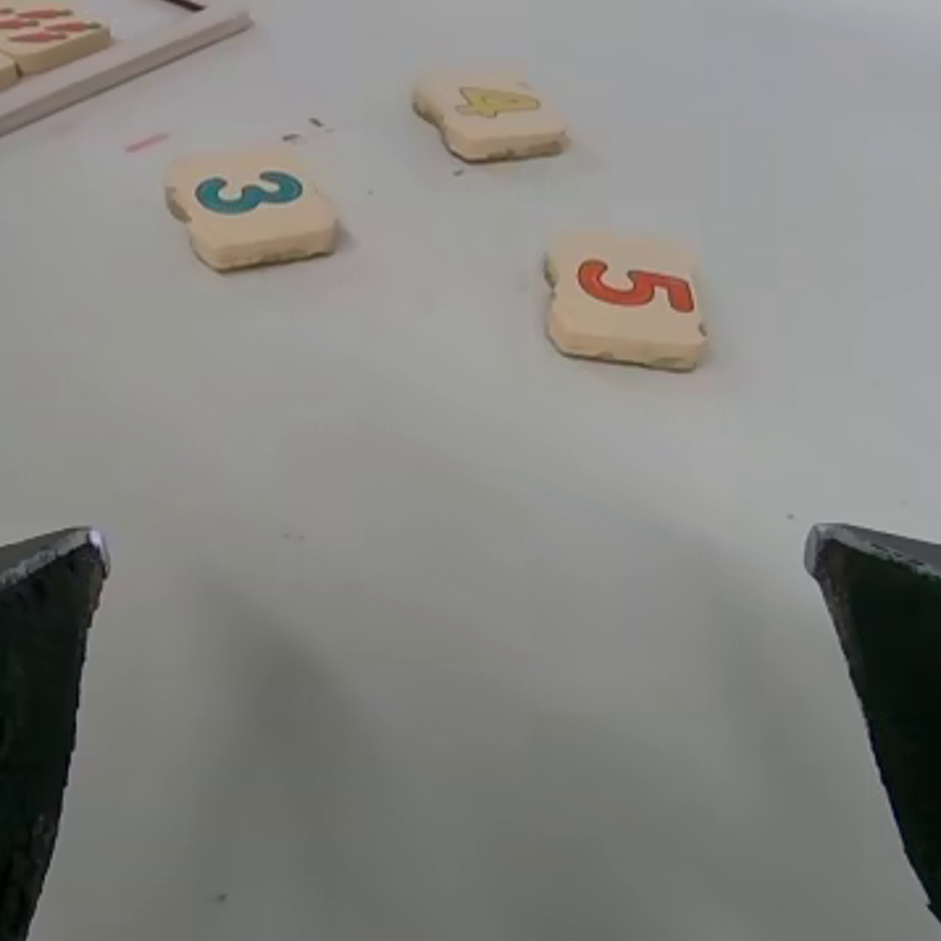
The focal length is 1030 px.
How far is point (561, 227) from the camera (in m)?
0.210
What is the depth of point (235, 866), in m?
0.115
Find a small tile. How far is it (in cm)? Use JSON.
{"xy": [251, 211], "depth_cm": 20.0}
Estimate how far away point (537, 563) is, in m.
0.148
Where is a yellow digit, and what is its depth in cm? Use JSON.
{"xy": [479, 101], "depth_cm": 24.0}
